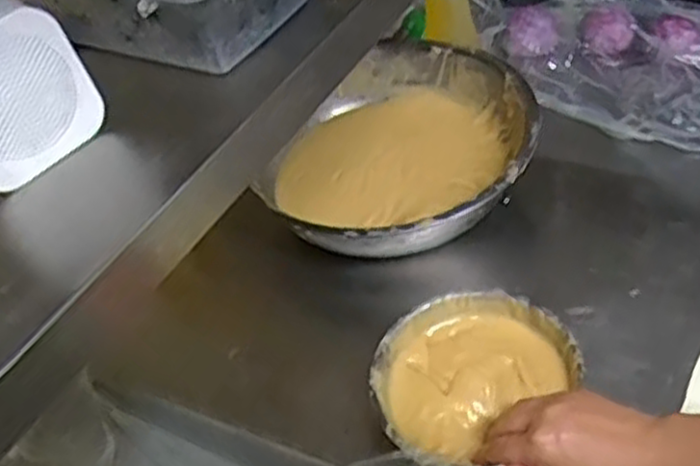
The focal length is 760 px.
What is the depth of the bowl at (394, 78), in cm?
82.6
